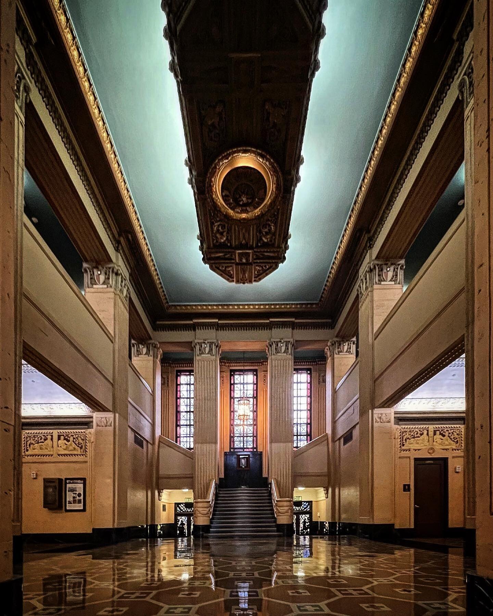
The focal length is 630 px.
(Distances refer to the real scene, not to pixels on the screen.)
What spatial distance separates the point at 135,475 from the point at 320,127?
10.4 metres

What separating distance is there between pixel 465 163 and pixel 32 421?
10.7 metres

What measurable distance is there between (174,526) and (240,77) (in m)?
18.0

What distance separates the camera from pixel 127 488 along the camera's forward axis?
1439 cm

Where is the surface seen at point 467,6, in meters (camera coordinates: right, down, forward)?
(2.34, -3.18, 6.66)

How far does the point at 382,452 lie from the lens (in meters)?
12.6

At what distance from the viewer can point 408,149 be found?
31.4ft

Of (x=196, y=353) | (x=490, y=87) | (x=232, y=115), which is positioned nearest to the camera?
(x=490, y=87)

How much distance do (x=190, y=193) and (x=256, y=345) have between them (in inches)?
342

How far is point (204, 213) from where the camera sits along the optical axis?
10.6 m

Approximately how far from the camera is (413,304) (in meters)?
10.2

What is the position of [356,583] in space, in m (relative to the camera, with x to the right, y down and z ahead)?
(1.10, 2.77, 6.32)

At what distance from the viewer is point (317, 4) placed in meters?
6.57

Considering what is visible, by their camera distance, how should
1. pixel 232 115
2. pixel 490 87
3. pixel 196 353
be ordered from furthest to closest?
pixel 196 353 → pixel 232 115 → pixel 490 87

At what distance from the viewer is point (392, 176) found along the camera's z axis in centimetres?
1054

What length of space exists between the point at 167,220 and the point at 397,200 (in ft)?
15.3

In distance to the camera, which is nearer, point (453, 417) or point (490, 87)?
point (490, 87)

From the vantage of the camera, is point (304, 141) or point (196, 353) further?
point (196, 353)

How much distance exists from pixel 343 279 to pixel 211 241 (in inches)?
208

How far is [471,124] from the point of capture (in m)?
6.81

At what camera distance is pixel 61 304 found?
9.54m

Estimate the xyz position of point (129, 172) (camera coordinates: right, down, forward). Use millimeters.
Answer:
(-2024, -2341, 10906)
